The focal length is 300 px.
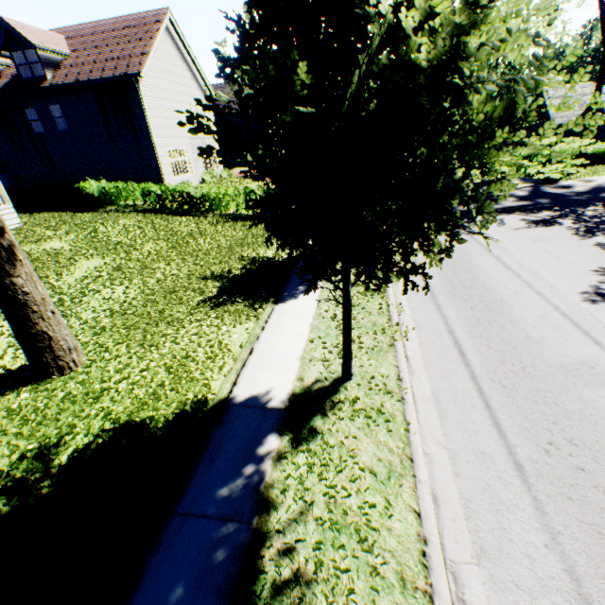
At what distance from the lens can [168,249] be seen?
1238 cm

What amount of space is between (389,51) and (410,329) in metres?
5.71

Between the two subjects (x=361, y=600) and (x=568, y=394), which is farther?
(x=568, y=394)

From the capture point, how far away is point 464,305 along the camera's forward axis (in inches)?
311

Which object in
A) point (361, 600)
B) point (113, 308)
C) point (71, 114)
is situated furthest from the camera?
point (71, 114)

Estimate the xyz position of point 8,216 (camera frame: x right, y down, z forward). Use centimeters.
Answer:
(-1355, -399, 1396)

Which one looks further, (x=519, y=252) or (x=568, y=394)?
(x=519, y=252)

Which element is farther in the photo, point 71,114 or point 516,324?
point 71,114

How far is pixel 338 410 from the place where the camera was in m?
5.02

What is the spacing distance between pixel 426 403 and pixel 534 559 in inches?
88.1

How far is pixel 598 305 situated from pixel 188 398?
9647mm

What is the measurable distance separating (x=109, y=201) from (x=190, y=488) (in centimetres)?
1953

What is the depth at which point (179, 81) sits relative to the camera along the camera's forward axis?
896 inches

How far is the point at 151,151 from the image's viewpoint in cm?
2055

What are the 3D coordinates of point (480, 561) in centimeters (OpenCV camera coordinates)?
(191, 279, 325)

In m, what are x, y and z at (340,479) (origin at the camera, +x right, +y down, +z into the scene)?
(0.51, 2.36, 4.03)

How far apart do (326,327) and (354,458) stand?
135 inches

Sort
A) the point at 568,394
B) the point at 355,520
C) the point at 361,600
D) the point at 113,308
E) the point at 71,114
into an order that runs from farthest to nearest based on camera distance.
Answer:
1. the point at 71,114
2. the point at 113,308
3. the point at 568,394
4. the point at 355,520
5. the point at 361,600

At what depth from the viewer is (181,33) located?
22.2 m

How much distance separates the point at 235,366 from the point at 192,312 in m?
2.80

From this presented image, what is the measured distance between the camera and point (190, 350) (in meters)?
6.79

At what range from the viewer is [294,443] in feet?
14.7

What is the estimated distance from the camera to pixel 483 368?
582cm
